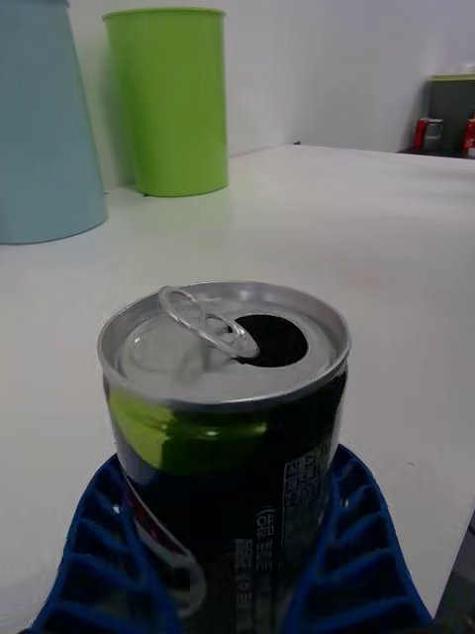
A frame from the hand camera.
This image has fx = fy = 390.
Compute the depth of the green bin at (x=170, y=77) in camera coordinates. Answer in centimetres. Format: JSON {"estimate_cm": 49.7}
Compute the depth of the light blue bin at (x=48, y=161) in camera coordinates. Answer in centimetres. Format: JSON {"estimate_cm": 40.8}
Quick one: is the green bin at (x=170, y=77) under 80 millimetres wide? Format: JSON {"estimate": false}
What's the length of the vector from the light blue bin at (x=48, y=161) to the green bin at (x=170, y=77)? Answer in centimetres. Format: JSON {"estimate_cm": 20.4}
